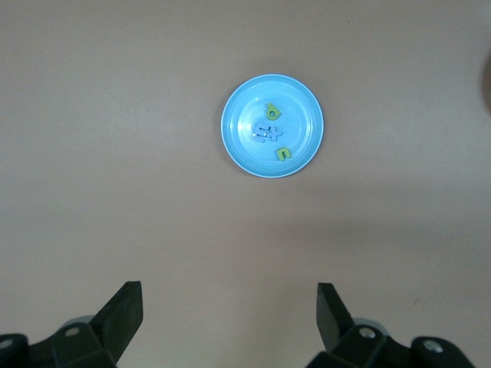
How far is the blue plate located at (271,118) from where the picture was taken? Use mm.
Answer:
About 594 mm from the camera.
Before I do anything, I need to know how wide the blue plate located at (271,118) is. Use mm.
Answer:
198 mm, roughly.
